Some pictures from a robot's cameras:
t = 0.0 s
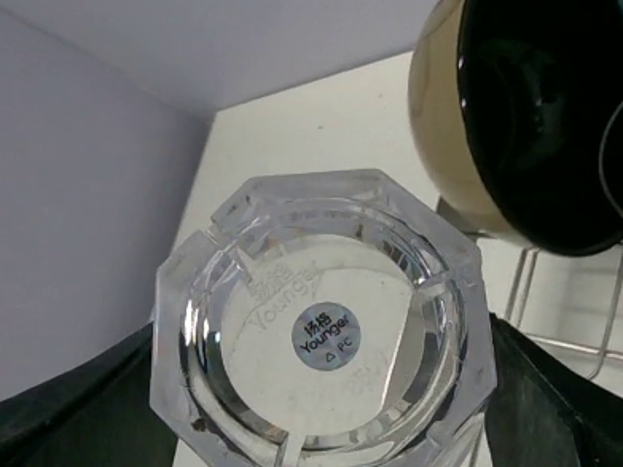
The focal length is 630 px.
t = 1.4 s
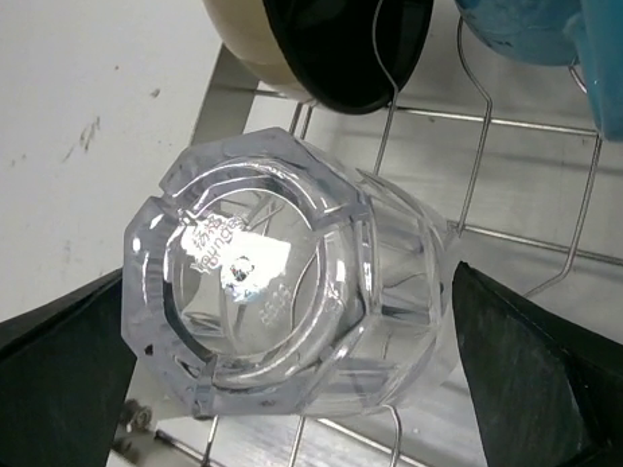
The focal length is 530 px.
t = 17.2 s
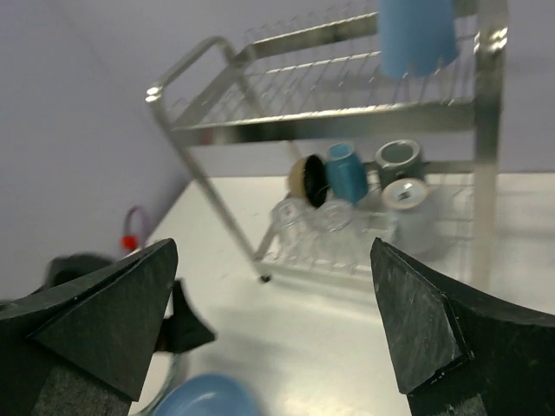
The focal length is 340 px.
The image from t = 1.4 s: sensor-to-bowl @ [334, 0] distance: 20.4 cm
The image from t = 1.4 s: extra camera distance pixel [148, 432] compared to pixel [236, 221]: 9.4 cm
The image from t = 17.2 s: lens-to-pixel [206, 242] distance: 83.4 cm
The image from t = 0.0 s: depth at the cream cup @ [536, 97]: 23.5 cm
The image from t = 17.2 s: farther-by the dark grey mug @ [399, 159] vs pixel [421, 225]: 8.6 cm
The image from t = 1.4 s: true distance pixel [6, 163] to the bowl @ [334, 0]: 32.1 cm
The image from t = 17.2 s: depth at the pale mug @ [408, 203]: 51.2 cm
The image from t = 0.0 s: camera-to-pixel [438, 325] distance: 11.2 cm
